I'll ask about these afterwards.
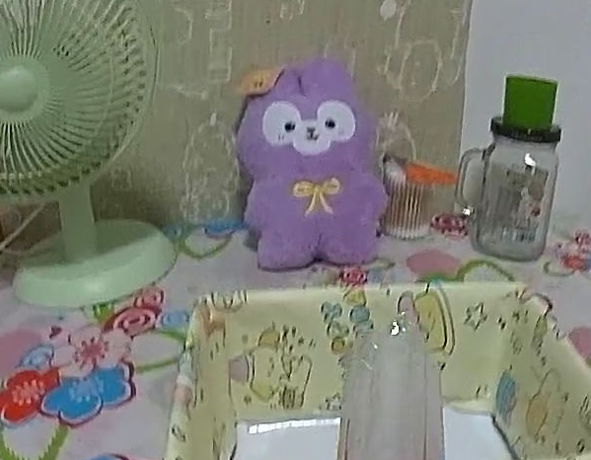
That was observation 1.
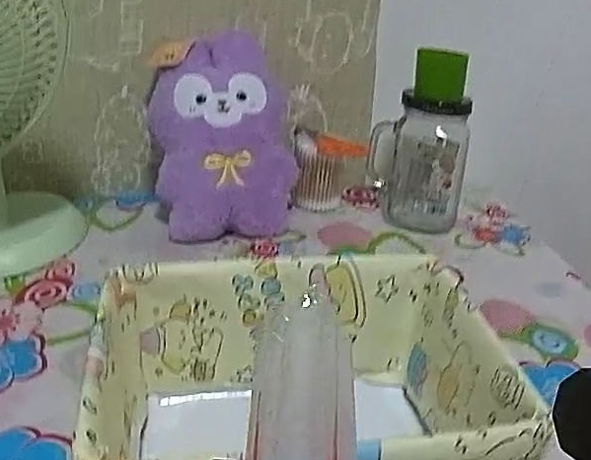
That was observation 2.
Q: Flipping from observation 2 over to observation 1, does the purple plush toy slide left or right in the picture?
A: Right
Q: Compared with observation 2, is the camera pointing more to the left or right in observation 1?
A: Left
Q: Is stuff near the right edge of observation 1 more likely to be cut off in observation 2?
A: No
